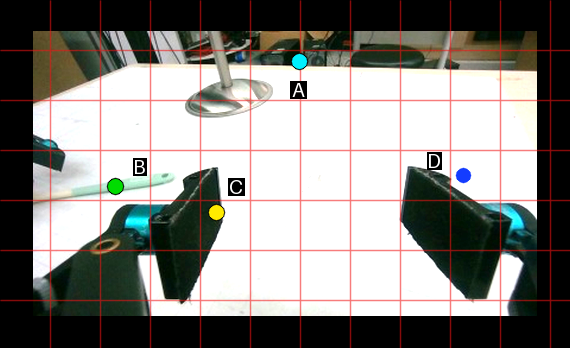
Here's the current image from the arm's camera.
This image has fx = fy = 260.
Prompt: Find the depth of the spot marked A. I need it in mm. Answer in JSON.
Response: {"value_mm": 1941}

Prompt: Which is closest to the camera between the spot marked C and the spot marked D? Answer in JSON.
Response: {"value": "spot marked C"}

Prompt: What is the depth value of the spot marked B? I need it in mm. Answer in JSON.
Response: {"value_mm": 269}

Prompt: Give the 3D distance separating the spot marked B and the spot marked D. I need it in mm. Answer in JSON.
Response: {"value_mm": 342}

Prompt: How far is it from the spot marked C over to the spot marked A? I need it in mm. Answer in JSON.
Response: {"value_mm": 2040}

